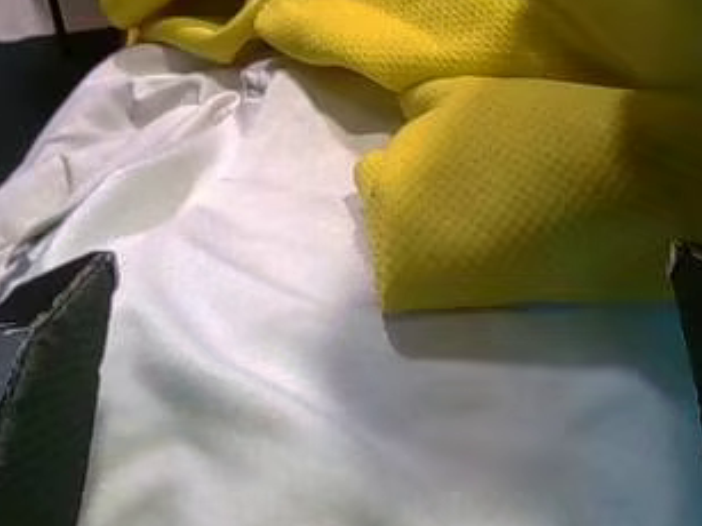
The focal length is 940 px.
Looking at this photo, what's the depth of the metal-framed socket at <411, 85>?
I can't see the metal-framed socket here.
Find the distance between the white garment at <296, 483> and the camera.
Around 141mm.
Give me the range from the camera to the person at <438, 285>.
There isn't a person in this view.
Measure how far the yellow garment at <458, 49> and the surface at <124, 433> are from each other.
Around 107mm.
